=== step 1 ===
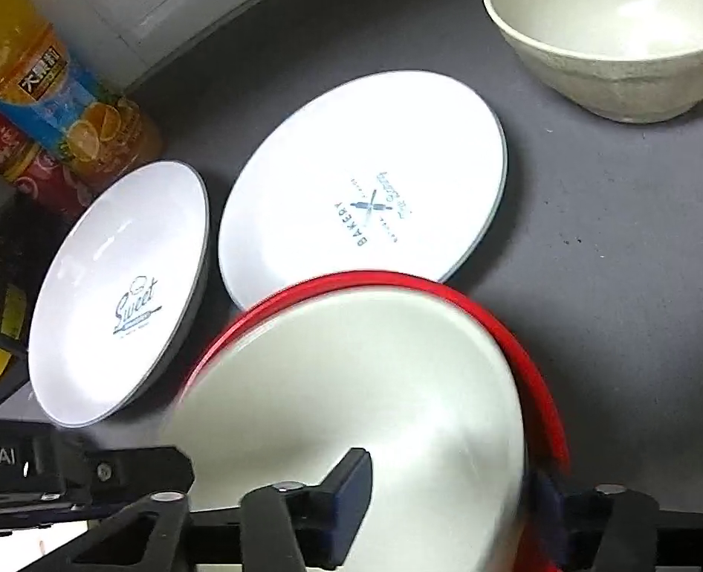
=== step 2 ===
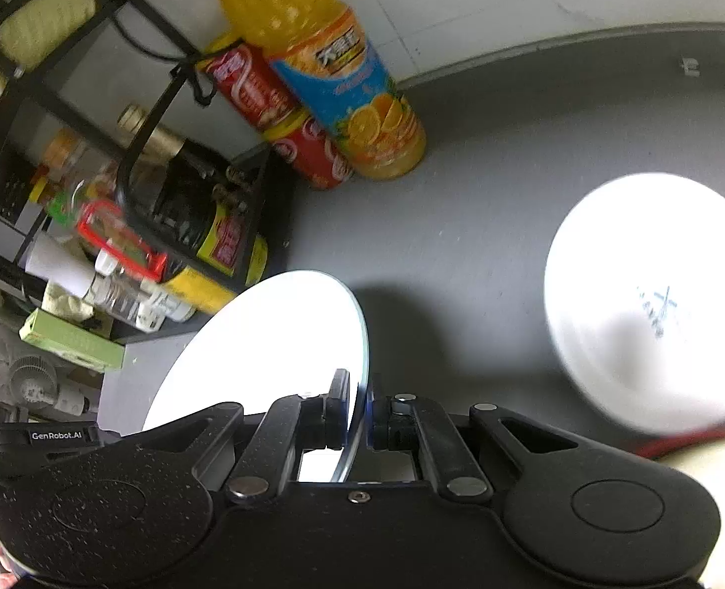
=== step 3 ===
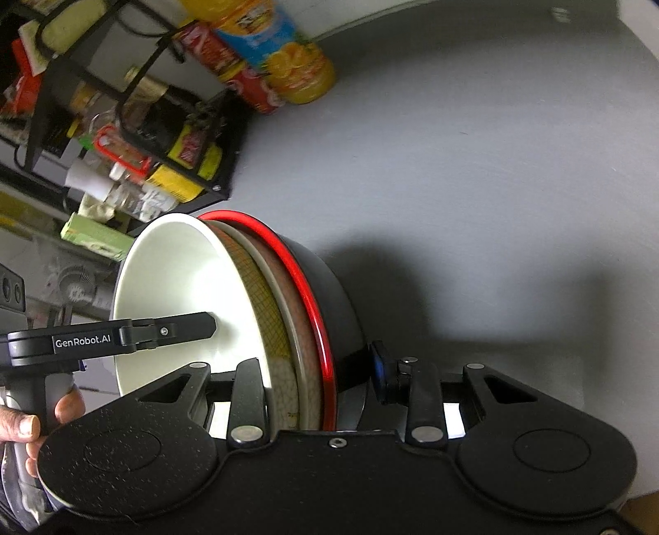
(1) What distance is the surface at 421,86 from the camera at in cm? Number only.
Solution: 27.0
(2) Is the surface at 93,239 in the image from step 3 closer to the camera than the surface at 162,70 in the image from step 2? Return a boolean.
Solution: False
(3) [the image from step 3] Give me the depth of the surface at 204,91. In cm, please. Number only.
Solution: 41.6
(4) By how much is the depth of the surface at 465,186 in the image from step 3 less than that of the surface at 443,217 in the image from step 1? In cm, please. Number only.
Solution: 6.7
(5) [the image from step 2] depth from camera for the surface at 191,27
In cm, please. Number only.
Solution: 26.0
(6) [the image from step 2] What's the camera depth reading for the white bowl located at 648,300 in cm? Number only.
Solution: 19.0
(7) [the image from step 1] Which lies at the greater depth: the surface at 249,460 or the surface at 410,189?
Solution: surface at 410,189
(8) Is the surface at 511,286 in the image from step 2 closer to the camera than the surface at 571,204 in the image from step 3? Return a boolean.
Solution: False
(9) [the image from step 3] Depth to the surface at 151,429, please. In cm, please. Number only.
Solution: 5.1
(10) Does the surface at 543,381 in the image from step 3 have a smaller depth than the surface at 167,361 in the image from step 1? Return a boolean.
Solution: True
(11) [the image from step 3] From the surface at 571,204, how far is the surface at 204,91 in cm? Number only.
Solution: 53.2
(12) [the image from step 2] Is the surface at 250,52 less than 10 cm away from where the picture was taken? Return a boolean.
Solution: False
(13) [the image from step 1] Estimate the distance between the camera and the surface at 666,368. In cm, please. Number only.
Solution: 20.5
